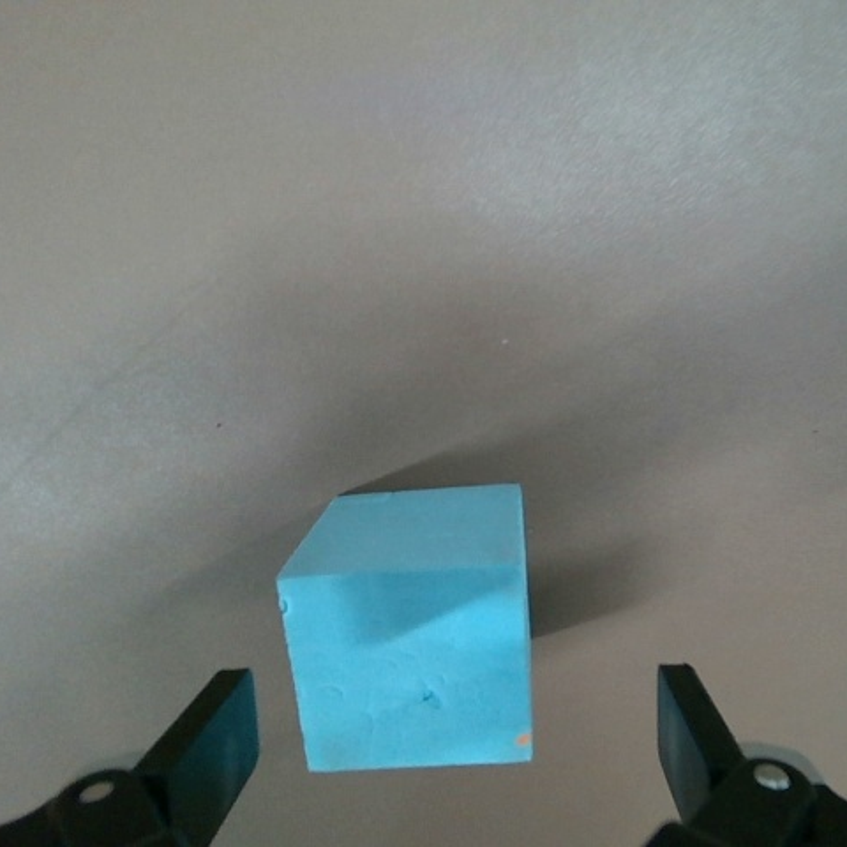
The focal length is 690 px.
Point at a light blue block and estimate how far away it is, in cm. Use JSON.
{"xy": [404, 627], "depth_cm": 17.0}
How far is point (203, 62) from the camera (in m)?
0.19
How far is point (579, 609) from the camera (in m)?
0.24
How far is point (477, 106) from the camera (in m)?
0.20
